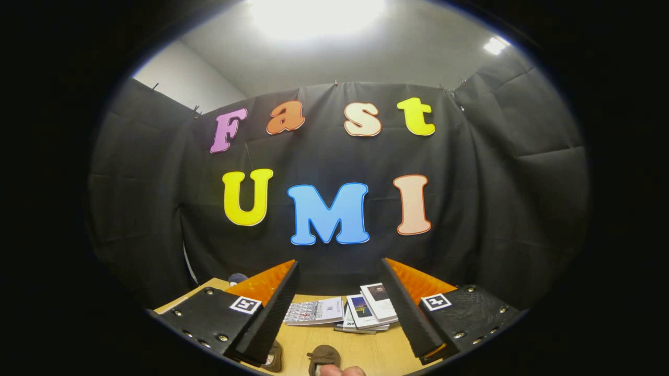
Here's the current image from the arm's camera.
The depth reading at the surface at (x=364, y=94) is 830 mm.
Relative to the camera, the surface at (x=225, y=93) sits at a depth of 1803 mm.
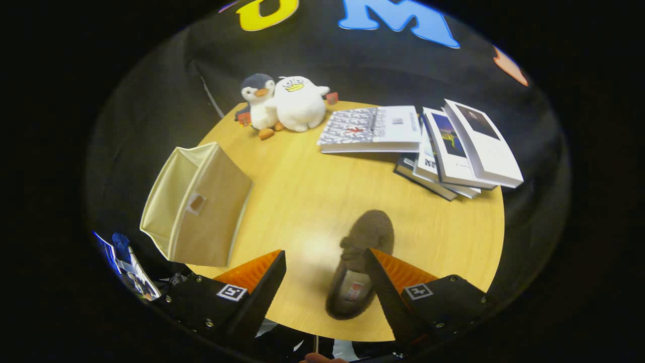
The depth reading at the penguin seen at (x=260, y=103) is 388 mm.
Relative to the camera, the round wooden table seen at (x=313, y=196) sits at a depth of 360 mm.
